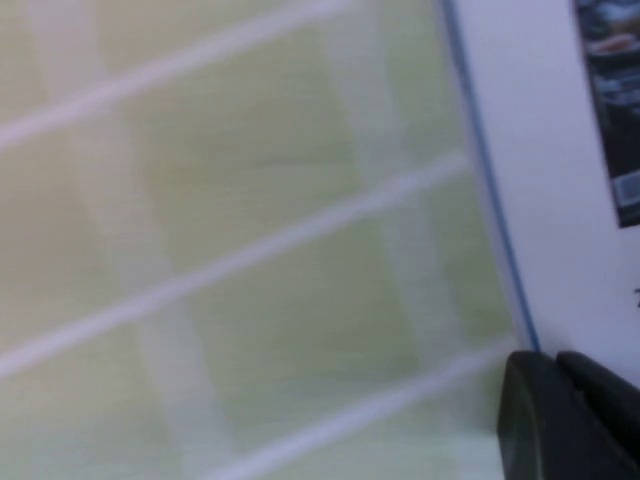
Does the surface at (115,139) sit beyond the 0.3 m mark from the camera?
No

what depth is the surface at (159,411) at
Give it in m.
About 0.131 m

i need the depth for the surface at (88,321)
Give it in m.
About 0.130 m

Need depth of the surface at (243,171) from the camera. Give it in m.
About 0.129 m

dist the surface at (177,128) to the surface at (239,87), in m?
About 0.016 m

